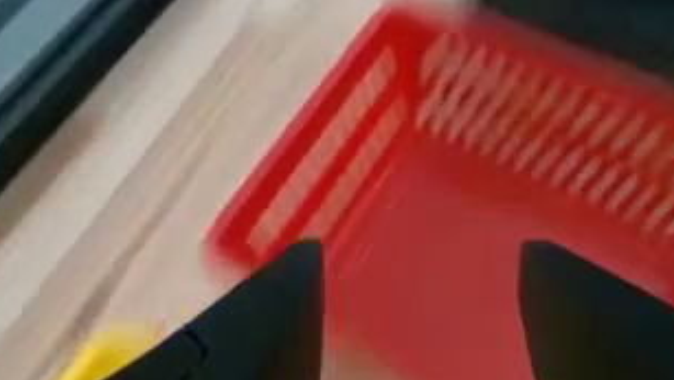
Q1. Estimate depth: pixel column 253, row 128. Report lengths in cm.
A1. Roughly 29 cm from the viewpoint.

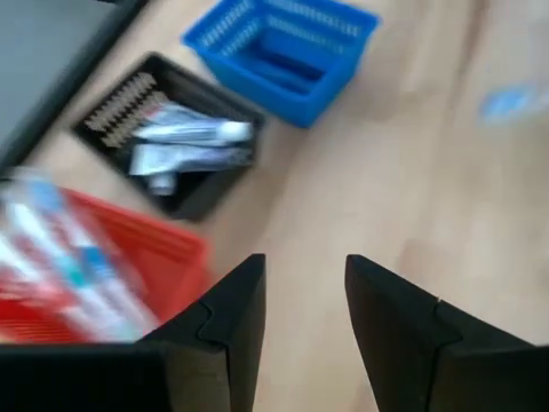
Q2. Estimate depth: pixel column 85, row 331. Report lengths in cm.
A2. Roughly 27 cm from the viewpoint.

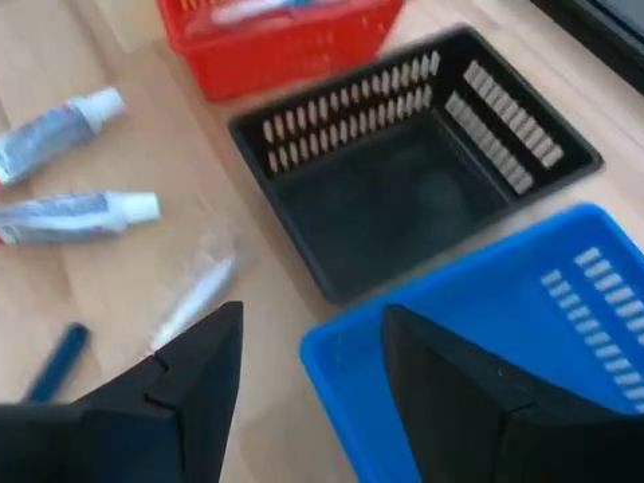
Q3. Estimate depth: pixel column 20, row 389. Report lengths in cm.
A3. Roughly 21 cm from the viewpoint.

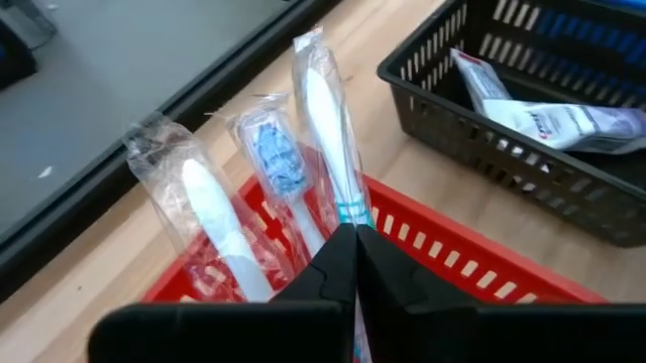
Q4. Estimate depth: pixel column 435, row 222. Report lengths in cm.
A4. Roughly 12 cm from the viewpoint.

